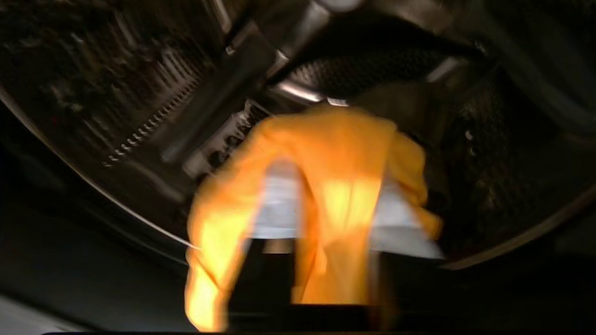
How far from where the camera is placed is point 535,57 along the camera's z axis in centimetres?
33.0

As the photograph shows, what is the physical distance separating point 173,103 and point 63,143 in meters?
0.20

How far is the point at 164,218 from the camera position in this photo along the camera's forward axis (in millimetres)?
316

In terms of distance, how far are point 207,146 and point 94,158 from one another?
0.19m

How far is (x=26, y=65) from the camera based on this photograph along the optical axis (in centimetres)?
26.3

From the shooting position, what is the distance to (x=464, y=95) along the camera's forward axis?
47.6 cm

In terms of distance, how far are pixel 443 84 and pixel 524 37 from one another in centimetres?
16.8

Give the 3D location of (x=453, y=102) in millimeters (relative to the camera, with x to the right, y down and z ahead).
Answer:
(246, -103, 485)

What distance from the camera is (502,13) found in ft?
1.24

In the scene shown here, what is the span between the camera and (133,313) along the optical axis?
9.87 inches

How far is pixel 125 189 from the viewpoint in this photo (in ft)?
1.03

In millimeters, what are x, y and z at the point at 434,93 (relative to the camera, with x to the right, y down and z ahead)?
(226, -122, 508)

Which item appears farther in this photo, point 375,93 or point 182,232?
point 375,93

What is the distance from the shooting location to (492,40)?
415 mm

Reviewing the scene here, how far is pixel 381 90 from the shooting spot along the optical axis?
1.822 ft

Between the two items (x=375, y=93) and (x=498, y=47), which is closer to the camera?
(x=498, y=47)

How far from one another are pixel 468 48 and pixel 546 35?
177mm

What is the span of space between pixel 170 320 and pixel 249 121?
0.38m

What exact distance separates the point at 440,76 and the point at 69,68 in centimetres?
52.2

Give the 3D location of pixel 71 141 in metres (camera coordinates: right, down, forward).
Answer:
(-0.212, -0.024, 0.285)
